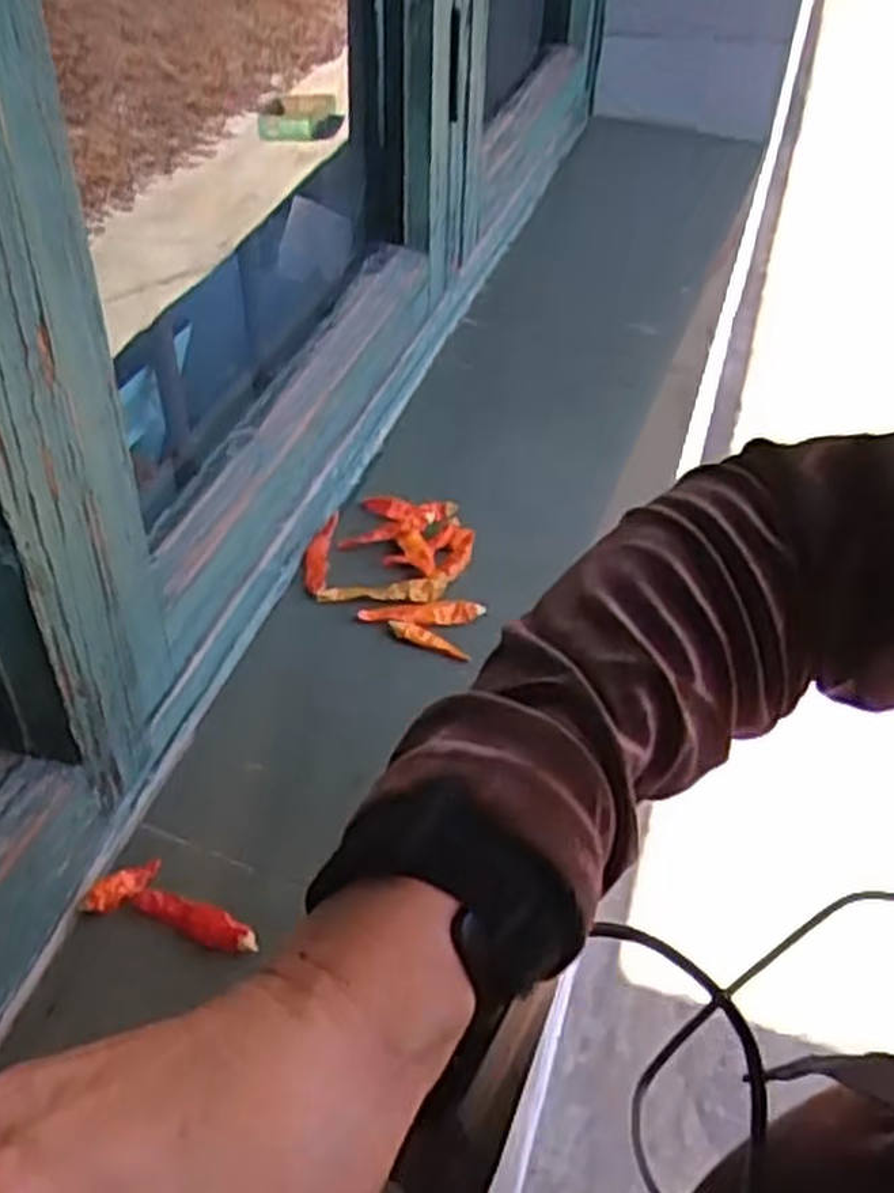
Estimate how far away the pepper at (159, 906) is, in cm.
42.6
